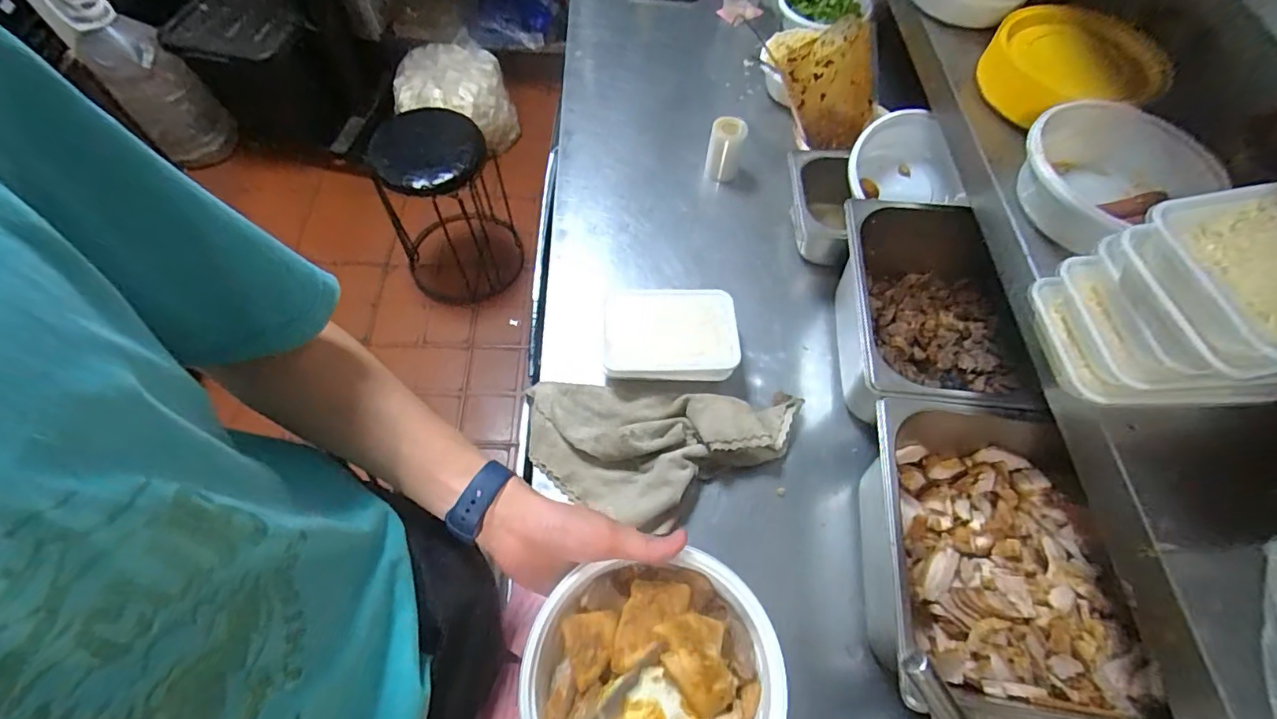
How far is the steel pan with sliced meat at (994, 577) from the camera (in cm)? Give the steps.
Endpoints: (998, 411), (998, 718)
Physical size ≈ 30.0 cm
Size in the image = 718 - 411 = 307 px
Focal length ≈ 540 px
Depth = focal length · physical size / size in the image = 540 · 30.0 / 307 = 52.8 cm
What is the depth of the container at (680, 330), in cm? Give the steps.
Endpoints: (603, 335), (739, 335)
Physical size ≈ 17.2 cm
Size in the image = 739 - 603 = 136 px
Depth = focal length · physical size / size in the image = 540 · 17.2 / 136 = 68.3 cm
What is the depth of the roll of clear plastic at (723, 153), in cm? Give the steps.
Endpoints: (732, 116), (717, 182)
Physical size ≈ 10.5 cm
Size in the image = √((732 - 717)² + (182 - 116)²) = 68 px
Depth = focal length · physical size / size in the image = 540 · 10.5 / 68 = 83.4 cm
